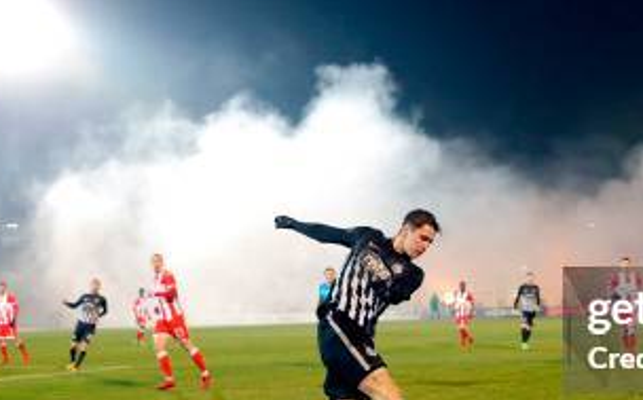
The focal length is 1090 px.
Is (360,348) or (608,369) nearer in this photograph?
(360,348)

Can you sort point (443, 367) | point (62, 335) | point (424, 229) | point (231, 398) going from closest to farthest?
1. point (424, 229)
2. point (231, 398)
3. point (443, 367)
4. point (62, 335)

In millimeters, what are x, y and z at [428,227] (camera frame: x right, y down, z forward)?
(746, 193, 7551)

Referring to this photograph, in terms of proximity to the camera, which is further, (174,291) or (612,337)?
(612,337)

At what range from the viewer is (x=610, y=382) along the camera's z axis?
18722 mm

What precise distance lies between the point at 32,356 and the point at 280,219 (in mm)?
26473

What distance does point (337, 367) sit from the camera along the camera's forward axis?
7.63 meters

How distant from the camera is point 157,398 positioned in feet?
57.3

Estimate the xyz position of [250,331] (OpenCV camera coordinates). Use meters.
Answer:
(-3.52, 6.63, 55.67)

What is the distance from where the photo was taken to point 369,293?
7.57 m

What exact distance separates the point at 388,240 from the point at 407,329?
45.7 m

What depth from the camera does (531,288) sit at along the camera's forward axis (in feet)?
98.4

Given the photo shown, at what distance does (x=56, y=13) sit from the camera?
64668mm

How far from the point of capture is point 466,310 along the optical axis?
33558mm

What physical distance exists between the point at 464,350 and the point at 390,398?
23.3 m

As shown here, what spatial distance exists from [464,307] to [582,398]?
17739 mm

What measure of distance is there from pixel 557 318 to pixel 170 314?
2048 inches

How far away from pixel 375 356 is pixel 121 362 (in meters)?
21.2

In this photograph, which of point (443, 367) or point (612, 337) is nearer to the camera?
point (443, 367)

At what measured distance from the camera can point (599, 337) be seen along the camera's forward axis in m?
31.1

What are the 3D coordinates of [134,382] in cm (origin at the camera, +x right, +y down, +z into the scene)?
(-355, 348, 2134)

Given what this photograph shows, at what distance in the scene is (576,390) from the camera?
1714 centimetres

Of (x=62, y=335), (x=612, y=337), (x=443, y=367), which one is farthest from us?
(x=62, y=335)
